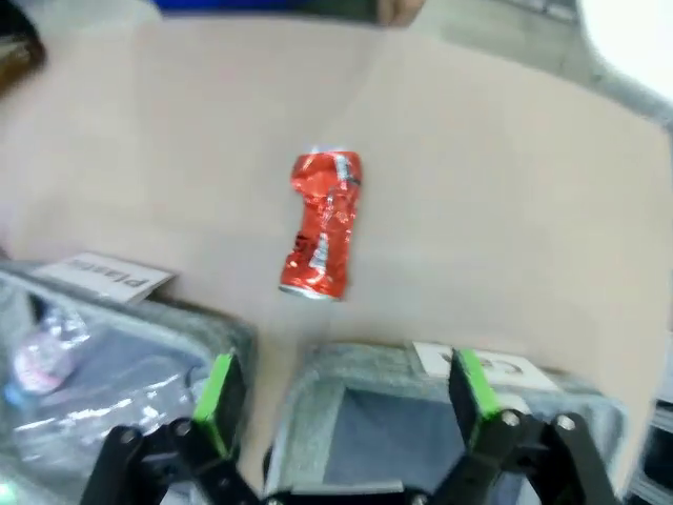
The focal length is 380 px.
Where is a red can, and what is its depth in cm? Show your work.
Position in the image: (320, 227)
Opposite edges: (314, 298), (329, 151)
Span in the image = √((329 - 314)² + (298 - 151)²) = 148 px
Physical span ≈ 11.5 cm
Depth = focal length × physical span / span in the image = 380 × 11.5 / 148 = 29.5 cm
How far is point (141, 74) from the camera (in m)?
0.357
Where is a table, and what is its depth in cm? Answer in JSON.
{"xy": [506, 209], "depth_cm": 33.2}
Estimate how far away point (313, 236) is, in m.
0.300
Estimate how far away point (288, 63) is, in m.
0.352
